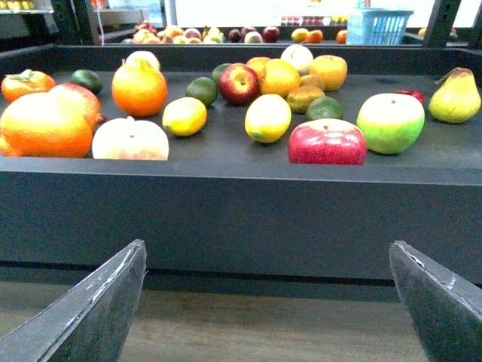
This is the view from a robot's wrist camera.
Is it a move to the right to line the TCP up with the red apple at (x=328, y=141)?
Yes.
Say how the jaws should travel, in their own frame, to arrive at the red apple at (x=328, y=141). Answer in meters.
Right 0.077 meters, down 0.041 meters, forward 0.200 meters.
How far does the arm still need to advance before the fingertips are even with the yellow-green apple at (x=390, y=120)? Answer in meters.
0.285 meters.
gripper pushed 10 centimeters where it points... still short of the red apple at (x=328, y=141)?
Yes.
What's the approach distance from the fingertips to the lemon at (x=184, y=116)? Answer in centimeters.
36.4 centimeters.
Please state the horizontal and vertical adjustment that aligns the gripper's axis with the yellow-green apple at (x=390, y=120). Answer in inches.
Right 6.9 inches, down 1.8 inches.
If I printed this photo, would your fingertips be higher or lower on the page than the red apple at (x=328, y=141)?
Lower.
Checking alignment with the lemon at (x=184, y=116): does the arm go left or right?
Left.
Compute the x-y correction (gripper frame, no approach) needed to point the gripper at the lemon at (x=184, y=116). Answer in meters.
Left 0.094 meters, down 0.067 meters.
